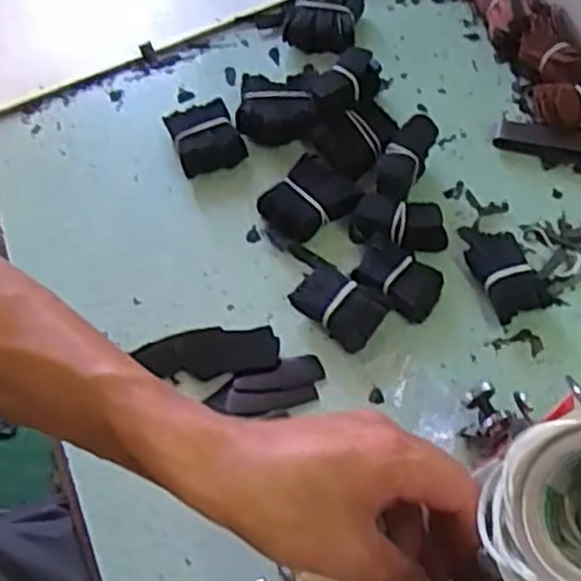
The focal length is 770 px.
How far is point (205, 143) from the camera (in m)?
0.69
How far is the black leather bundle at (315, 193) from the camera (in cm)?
65.1
